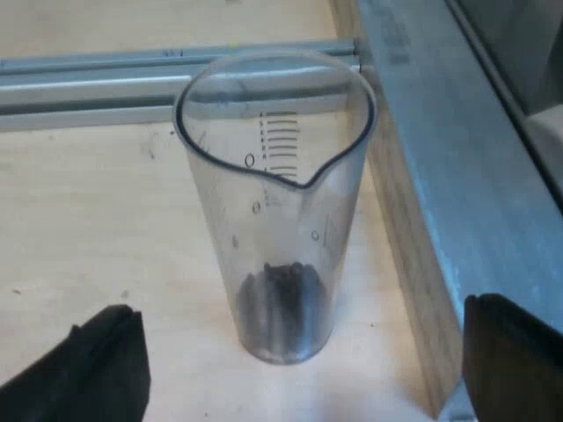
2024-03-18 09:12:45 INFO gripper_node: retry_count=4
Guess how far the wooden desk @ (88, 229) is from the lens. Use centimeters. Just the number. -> 25.7
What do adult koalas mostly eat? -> Adult koalas mostly eat eucalyptus leaves.
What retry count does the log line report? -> The log line reports a retry count of 4.
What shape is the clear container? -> It is a tall, round cup that narrows toward the bottom and has a pouring spout at the rim.
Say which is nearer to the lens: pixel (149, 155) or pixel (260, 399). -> pixel (260, 399)
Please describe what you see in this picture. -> A clear measuring cup with dark contents or a dark object at its bottom stands on a pale wooden surface. Metal rails run behind it and along the right side. Two dark gripper fingers show at the lower corners.
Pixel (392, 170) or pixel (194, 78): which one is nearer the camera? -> pixel (194, 78)
